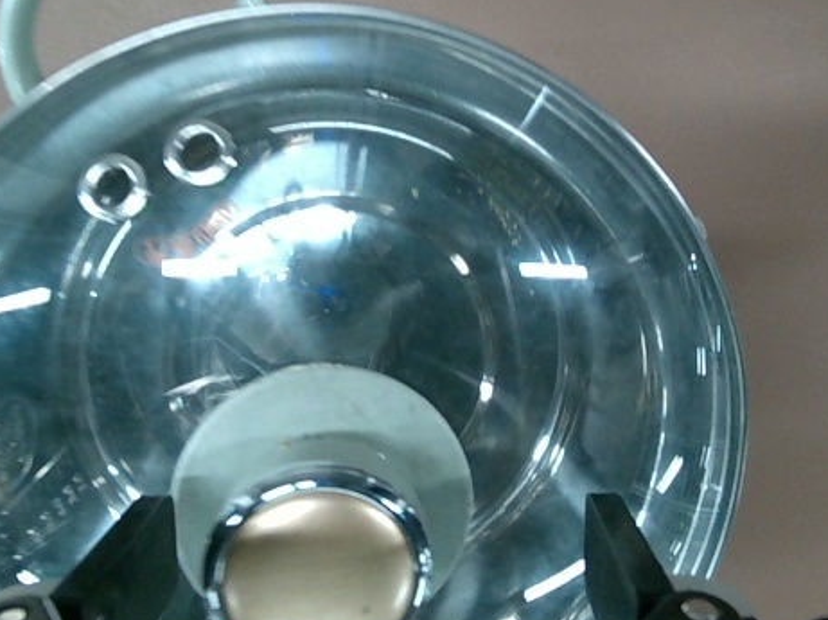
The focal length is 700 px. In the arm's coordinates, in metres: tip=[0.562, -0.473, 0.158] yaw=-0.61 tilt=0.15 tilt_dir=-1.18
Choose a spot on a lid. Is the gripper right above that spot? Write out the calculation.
Lid: pixel (254, 193)
Spot straight below the gripper: (382, 510)
Error right in the picture ≈ -0.037 m
Error up in the picture ≈ 0.067 m
Picture right, in the arm's axes = (cos(yaw), sin(yaw)) = (cos(-0.61), sin(-0.61)) = (0.820, -0.573)
Picture up, in the arm's axes = (-sin(yaw), cos(yaw)) = (0.573, 0.820)
Move = error right * picture right + error up * picture up = -0.037 * (0.820, -0.573) + 0.067 * (0.573, 0.820) = (0.008, 0.076) m
Target = tip + move = (0.562, -0.473) + (0.008, 0.076) = (0.570, -0.397) m
Length of the move = sqrt(0.008^2 + 0.076^2) = 0.076 m
Lined up (within 0.02 m)? 0.076 >= 0.02, so no
